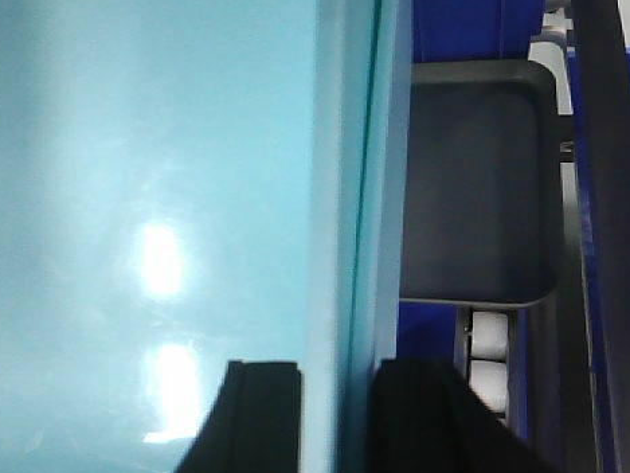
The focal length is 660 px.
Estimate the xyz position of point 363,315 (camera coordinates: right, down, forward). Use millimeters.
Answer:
(9, 14, 120)

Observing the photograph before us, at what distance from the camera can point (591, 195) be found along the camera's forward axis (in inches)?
16.61

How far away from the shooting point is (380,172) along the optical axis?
0.141m

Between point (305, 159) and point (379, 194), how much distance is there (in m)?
0.081

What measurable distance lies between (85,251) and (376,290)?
0.422 ft

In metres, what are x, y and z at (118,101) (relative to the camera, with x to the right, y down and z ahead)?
(-0.066, -0.045, 0.225)

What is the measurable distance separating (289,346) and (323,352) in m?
0.100

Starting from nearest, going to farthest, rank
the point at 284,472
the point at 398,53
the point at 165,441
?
the point at 284,472 → the point at 398,53 → the point at 165,441

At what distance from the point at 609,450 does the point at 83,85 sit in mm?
301

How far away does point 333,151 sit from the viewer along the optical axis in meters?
0.122

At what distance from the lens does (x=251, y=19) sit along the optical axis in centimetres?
22.2

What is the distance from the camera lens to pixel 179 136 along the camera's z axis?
0.724 ft

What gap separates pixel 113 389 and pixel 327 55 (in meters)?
0.140

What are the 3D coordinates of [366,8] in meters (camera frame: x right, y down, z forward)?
(0.011, -0.047, 0.137)

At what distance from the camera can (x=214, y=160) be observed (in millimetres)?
218

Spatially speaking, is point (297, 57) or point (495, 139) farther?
point (495, 139)

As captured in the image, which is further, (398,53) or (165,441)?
(165,441)

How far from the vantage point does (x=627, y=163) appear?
427mm

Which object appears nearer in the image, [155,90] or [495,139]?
[155,90]

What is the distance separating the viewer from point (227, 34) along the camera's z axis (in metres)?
0.223

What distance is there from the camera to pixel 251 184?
8.51 inches

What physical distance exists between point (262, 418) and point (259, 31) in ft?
0.524

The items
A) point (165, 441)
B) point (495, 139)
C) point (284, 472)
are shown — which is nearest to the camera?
point (284, 472)
